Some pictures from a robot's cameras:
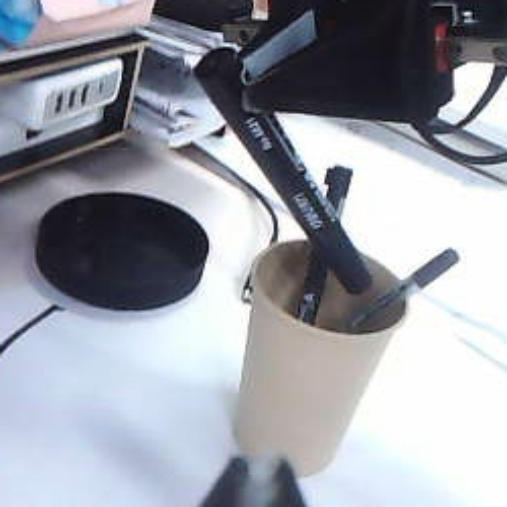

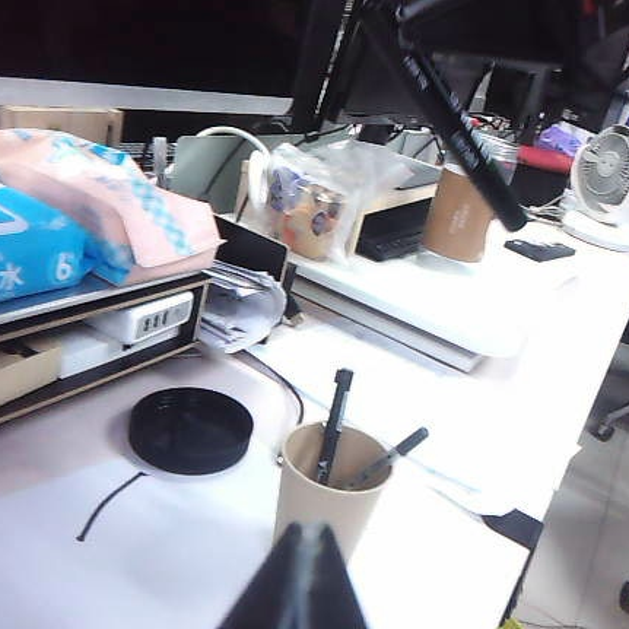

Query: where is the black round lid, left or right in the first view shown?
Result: left
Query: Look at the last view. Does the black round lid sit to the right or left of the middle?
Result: left
